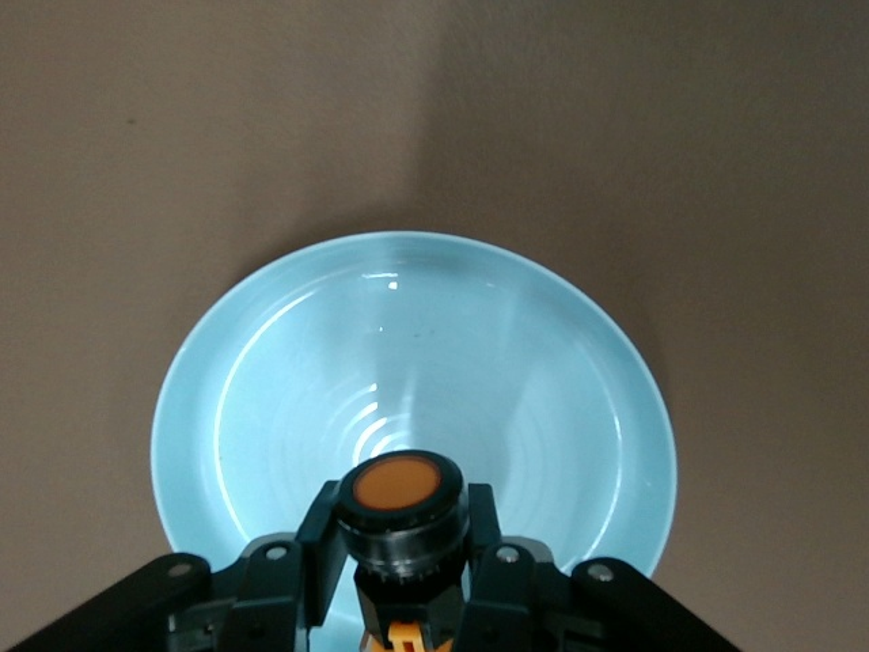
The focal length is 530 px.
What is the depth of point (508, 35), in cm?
16.5
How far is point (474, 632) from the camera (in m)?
0.086
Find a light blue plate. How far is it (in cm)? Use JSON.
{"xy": [363, 347], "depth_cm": 18.8}
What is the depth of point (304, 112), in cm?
17.4
